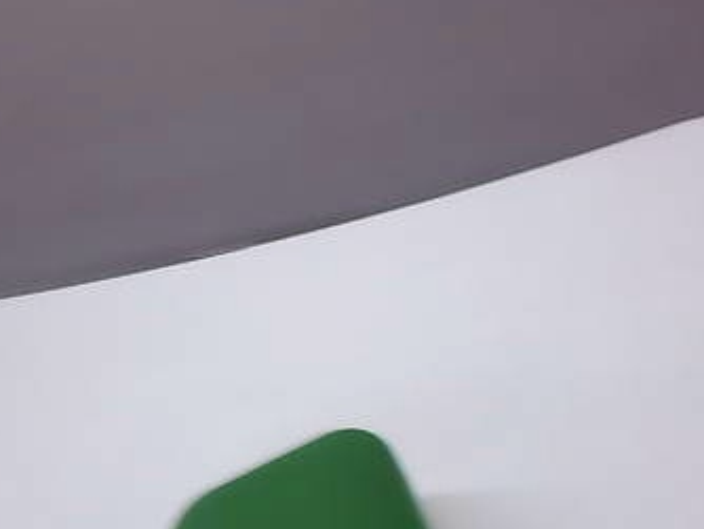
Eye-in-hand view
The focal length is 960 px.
Operator: What's the distance to pixel 679,5 from the camera position? I need it in millimeters. Tell me briefly.
Robot: Around 744mm.
Operator: What's the distance between pixel 665,494 and pixel 665,327? I need it in millimeters. Answer in a sentence.
Robot: They're about 80mm apart.
Operator: Pixel 447,17 closer than pixel 437,447? (Y/N)
Robot: N.
Operator: Find the real distance, not the image one, between pixel 616,201 and pixel 679,5. I need it in millimeters. Answer in a sentence.
Robot: I'd say 351mm.
Operator: Depth estimate for pixel 665,327, please. I need it in millimeters. Answer in a sentence.
Robot: It's roughly 395mm from the lens.
Operator: Estimate the distance between the camera and pixel 616,201. I need it in millimeters. Answer in a sentence.
Robot: Its depth is about 460mm.
Operator: Depth reading at pixel 511,272? I need it in millimeters. Answer in a sentence.
Robot: Pixel 511,272 sits about 448mm away.
